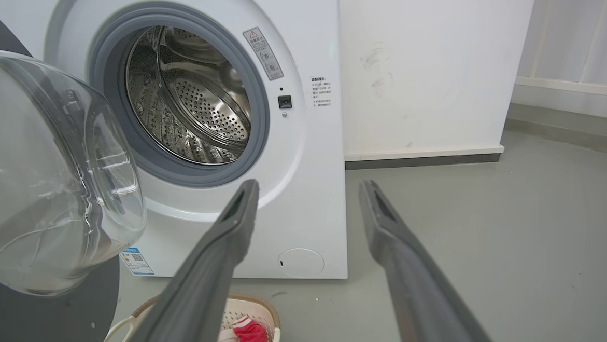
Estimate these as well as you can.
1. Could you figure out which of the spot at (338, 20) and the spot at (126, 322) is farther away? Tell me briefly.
Looks like the spot at (126, 322).
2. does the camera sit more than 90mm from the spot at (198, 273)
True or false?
false
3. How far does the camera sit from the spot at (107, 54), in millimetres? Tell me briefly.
The camera is 437mm from the spot at (107, 54).
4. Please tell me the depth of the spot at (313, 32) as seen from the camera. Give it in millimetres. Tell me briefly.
Looks like 370mm.
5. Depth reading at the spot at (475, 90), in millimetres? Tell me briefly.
Estimated at 941mm.
